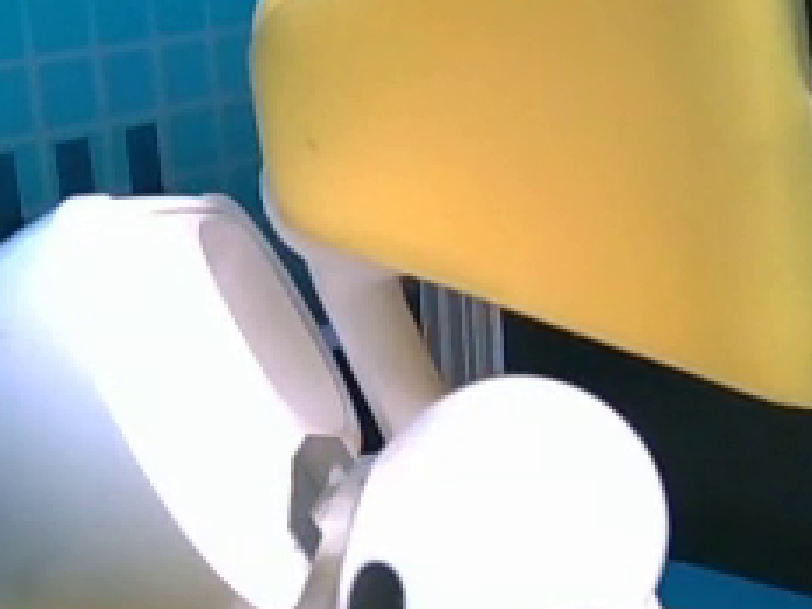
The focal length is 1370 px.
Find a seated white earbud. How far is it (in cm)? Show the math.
Pixel: (505, 544)
Endpoints: (350, 522), (661, 572)
Size in pixels = sqrt((661 - 350)^2 + (572 - 522)^2) = 315 px
Physical size ≈ 1.5 cm
Depth = focal length * physical size / size in pixels = 1370 * 1.5 / 315 = 6.5 cm
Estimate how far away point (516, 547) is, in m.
0.06
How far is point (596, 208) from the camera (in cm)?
7.8
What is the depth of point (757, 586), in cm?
80.2
